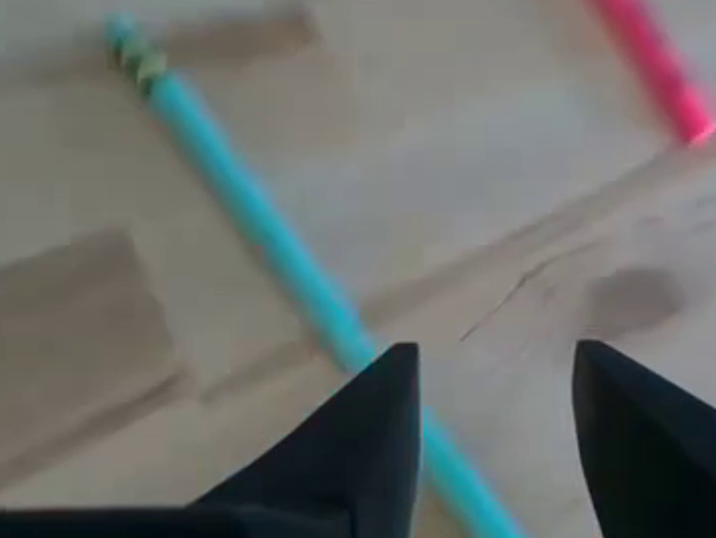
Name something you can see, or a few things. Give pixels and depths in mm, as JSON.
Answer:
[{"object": "teal pencil", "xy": [307, 286], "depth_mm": 144}]

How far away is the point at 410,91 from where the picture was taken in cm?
17.0

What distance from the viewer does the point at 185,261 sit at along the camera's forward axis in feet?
0.47

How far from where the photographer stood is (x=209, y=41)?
165mm

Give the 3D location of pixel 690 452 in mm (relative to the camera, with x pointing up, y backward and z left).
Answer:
(-19, -63, -34)

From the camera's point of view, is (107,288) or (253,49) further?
(253,49)

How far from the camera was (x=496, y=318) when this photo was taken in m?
0.15

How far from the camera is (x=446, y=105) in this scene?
0.559 ft

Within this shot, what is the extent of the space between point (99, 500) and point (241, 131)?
8.4 cm

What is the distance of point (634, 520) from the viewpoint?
75 mm

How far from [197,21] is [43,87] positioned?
0.129 ft

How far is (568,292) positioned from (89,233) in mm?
110

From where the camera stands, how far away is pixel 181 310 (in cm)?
13.9

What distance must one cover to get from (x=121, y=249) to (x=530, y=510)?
10.3cm

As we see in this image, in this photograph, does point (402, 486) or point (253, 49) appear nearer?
point (402, 486)

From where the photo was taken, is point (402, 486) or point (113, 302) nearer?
point (402, 486)

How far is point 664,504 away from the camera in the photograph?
6.7cm

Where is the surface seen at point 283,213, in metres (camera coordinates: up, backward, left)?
(0.013, -0.150, 0.016)
